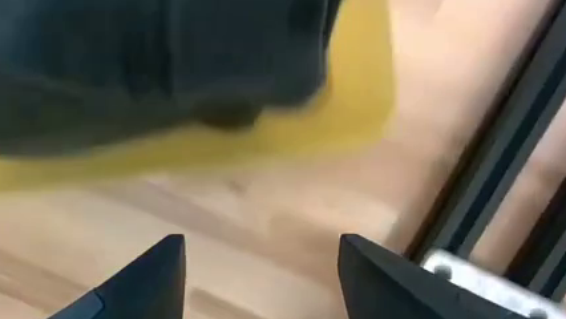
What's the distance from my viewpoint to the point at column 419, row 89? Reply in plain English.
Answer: The distance between the lens and the point at column 419, row 89 is 23.4 centimeters.
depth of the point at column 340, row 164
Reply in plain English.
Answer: The camera's distance to the point at column 340, row 164 comes out to 23.6 centimeters.
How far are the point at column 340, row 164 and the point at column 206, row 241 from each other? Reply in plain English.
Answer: The straight-line distance between the point at column 340, row 164 and the point at column 206, row 241 is 8.4 centimeters.
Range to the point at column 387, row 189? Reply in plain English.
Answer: The point at column 387, row 189 is at a depth of 23.9 centimeters.
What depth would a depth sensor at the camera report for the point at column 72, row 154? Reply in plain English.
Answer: Seen from the camera, the point at column 72, row 154 lies at a depth of 22.1 centimeters.
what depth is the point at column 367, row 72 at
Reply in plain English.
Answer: From the viewpoint of this photo, the point at column 367, row 72 is 23.1 centimeters away.
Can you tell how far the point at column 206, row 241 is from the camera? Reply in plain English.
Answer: The depth of the point at column 206, row 241 is 23.5 centimeters.
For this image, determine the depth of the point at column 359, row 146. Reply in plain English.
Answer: The point at column 359, row 146 is at a depth of 23.5 centimeters.
